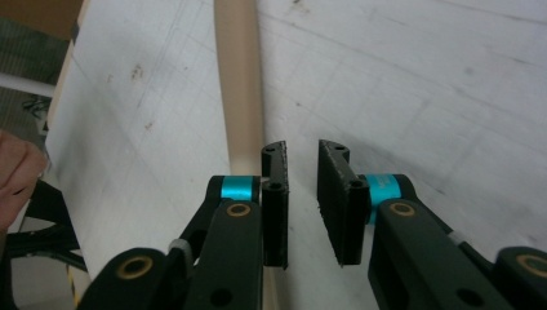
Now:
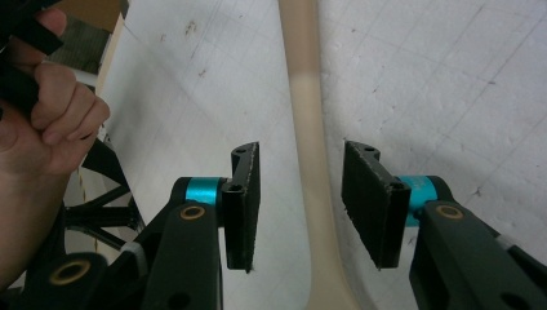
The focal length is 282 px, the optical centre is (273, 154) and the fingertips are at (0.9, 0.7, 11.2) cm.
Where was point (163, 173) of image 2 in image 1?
[111, 233]
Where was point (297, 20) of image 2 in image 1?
[238, 89]
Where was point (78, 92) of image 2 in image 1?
[6, 144]
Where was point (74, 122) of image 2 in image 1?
[2, 175]
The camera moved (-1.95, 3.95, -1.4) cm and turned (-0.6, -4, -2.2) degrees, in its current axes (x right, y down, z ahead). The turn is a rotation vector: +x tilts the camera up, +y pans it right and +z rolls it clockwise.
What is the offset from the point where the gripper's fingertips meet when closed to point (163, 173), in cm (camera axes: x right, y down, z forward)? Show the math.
Same point in image 1: (111, 233)
Lens distortion: small
Without the rotation = (111, 233) rotated by (0.6, 4, 2.2) degrees = (134, 221)
Disparity in y = 221 - 173 = 48 px
Pixels from centre = 221 - 154 = 67 px
Depth = (focal length * move down - pixels from centre * move ahead) / disparity = (282 * 3.95 - 67 * (-1.4)) / 48 = (1113.9 - (-93.8)) / 48 = 1207.7 / 48 = 25.2 cm
Right of the camera ≈ -10.0 cm
Down from the camera ≈ 1.7 cm
From the fingertips = (right, down, depth) - fingertips = (-10.0, 1.7, 25.2) - (0.9, 0.7, 11.2) = (-10.9, 1.0, 14.0) cm
Between the fingers? no
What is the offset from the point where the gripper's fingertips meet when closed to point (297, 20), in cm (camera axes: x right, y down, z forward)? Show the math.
Same point in image 1: (238, 89)
Lens distortion: small
Without the rotation = (238, 89) rotated by (0.6, 4, 2.2) degrees = (260, 85)
Disparity in y = 85 - 20 = 65 px
Pixels from centre = 85 - 154 = -69 px
Depth = (focal length * move down - pixels from centre * move ahead) / disparity = (282 * 3.95 - (-69) * (-1.4)) / 65 = (1113.9 - 96.6) / 65 = 1017.3 / 65 = 15.7 cm
Right of the camera = (x - centre x) * depth / focal length = (297 - 273) * 15.7 / 282 = 1.3 cm
Down from the camera = (y - centre y) * depth / focal length = (20 - 154) * 15.7 / 282 = -7.5 cm
From the fingertips = (right, down, depth) - fingertips = (1.3, -7.5, 15.7) - (0.9, 0.7, 11.2) = (0.4, -8.2, 4.5) cm
Between the fingers? no
